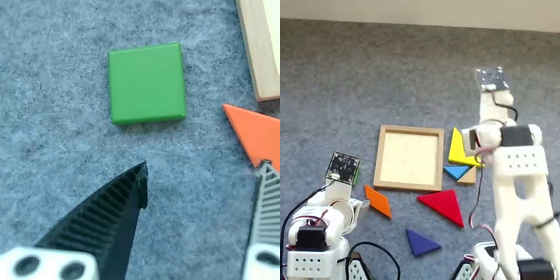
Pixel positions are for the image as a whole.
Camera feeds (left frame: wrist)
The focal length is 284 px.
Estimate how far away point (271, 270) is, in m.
0.072
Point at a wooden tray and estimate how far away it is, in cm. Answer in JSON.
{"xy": [251, 46], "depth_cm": 12.5}
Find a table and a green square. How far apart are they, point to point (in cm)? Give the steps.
Table: pixel (32, 53), depth ≈ 14.8 cm
Green square: pixel (146, 83), depth ≈ 12.9 cm
Difference across the image ≈ 6.3 cm
Depth difference = 14.8 - 12.9 = 1.9 cm
Distance = sqrt(difference across the image^2 + depth difference^2) = sqrt(6.3^2 + 1.9^2) = 6.6 cm
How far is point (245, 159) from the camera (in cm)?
12.9
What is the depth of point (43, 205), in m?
0.140
